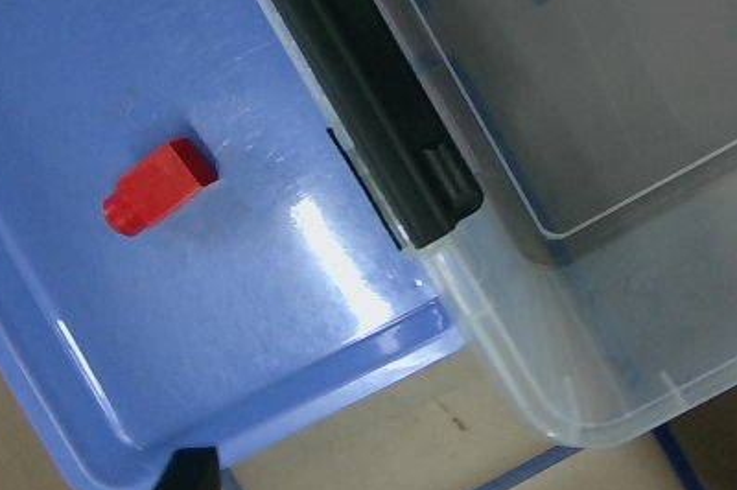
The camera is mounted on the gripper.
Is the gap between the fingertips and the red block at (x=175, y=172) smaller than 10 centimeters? No
